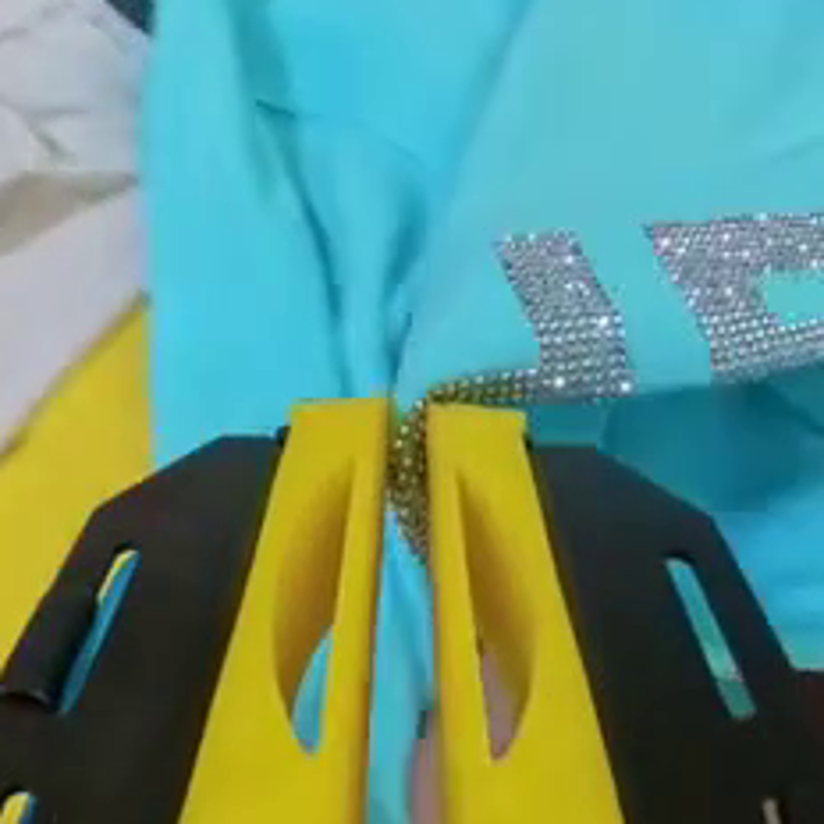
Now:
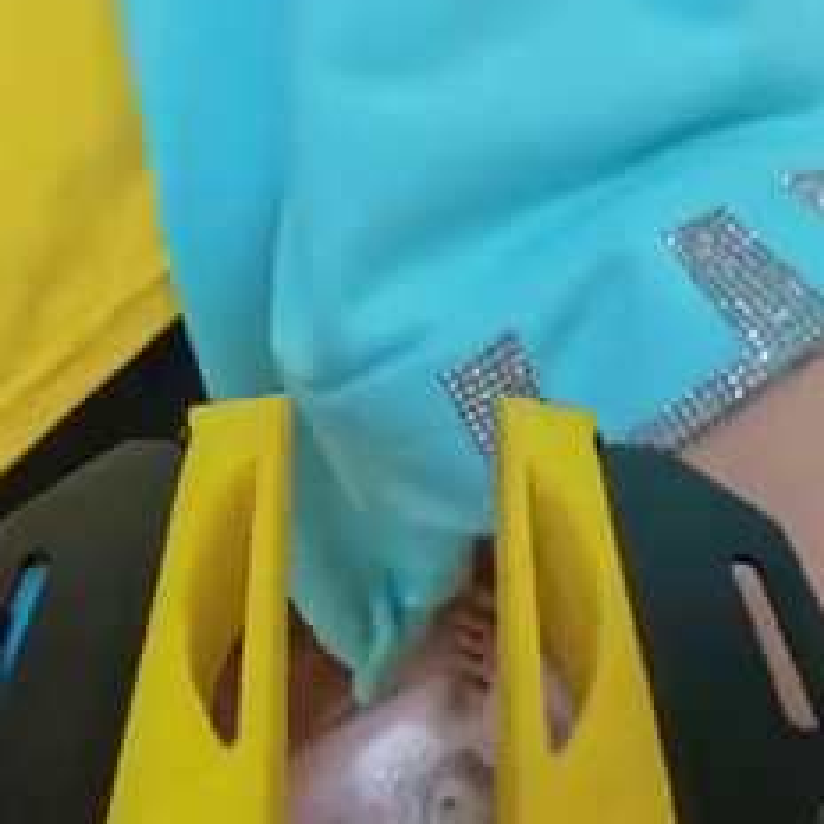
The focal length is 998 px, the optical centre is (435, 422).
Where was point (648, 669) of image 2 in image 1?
moved
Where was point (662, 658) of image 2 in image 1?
moved
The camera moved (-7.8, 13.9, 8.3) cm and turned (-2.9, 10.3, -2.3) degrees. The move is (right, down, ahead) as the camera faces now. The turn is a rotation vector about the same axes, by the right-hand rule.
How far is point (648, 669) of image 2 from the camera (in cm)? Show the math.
Match in image 1: it moved, so can't triangulate
Depth by eye ≈ 8.6 cm
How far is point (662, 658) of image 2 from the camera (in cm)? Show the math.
Match in image 1: it moved, so can't triangulate
Depth by eye ≈ 8.7 cm
